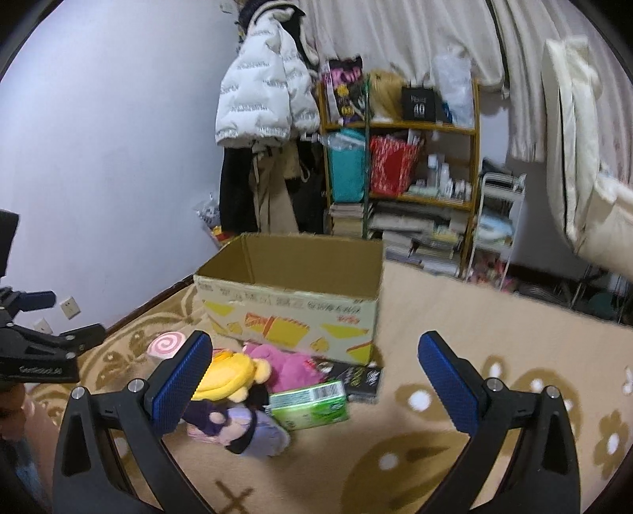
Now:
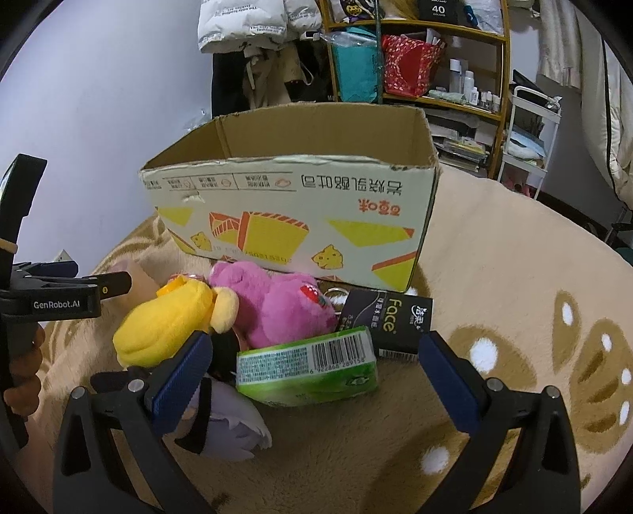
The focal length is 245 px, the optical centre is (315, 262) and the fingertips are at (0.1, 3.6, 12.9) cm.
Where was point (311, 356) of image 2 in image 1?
[311, 394]
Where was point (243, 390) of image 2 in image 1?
[273, 412]
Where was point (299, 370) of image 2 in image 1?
[305, 401]
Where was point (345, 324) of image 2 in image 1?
[330, 381]
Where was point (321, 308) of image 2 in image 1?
[316, 372]
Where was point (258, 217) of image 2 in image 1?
[280, 320]
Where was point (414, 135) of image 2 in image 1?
[374, 270]
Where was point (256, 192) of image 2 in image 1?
[281, 307]
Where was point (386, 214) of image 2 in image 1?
[352, 323]
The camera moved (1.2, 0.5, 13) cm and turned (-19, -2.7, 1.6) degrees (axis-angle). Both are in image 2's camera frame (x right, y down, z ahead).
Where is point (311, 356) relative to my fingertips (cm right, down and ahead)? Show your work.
In image 1: (311, 394)
Lens distortion: too large to triangulate
Depth by eye ≈ 11.8 cm
Right of the camera ≈ -0.2 cm
Down from the camera ≈ 4.7 cm
Offset = (right, down, depth) − fingertips = (-0.2, 4.7, 11.8) − (0.1, 3.6, 12.9) = (-0.3, 1.1, -1.1) cm
Between the fingers? yes
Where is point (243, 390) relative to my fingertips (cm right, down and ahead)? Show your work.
In image 1: (273, 412)
Lens distortion: too large to triangulate
Depth by eye ≈ 11.5 cm
Right of the camera ≈ -3.9 cm
Down from the camera ≈ 6.9 cm
Offset = (right, down, depth) − fingertips = (-3.9, 6.9, 11.5) − (0.1, 3.6, 12.9) = (-4.0, 3.3, -1.4) cm
Between the fingers? no
